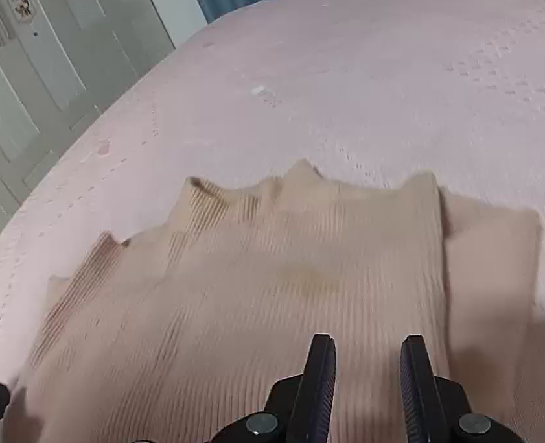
nearer item, the spot at pixel [332, 12] vs the spot at pixel [194, 412] ... The spot at pixel [194, 412]
camera-to-spot at pixel [506, 248] distance ... 20.0cm
estimated 3D distance, the spot at pixel [332, 12] to the spot at pixel [292, 126] ... 56.0cm
farther from camera (the spot at pixel [292, 126] vs the spot at pixel [201, 5]) ... The spot at pixel [201, 5]
